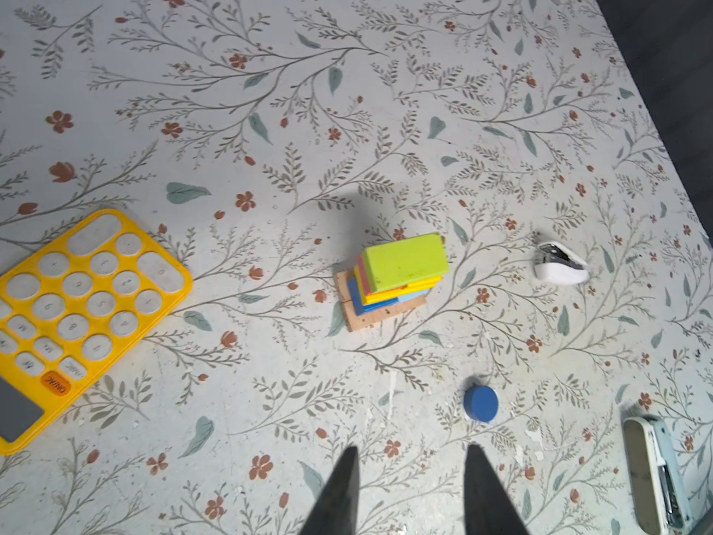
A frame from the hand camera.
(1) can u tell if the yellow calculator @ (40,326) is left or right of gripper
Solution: Horizontally, the yellow calculator @ (40,326) is offset from the gripper to the left.
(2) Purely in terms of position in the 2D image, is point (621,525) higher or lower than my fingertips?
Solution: In the 2D image, point (621,525) appears lower than the fingertips.
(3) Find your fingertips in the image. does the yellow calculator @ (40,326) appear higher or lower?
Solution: In the image, the yellow calculator @ (40,326) appears higher than the fingertips.
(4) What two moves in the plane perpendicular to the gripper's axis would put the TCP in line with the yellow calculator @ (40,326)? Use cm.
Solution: The alignment correction needed for the yellow calculator @ (40,326) in the gripper frame is 24.1 cm to the left and 5.8 cm down.
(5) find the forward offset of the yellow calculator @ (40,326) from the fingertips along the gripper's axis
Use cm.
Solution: Depth-wise, along the approach, the yellow calculator @ (40,326) lies in front of the fingers by 13.8 cm.
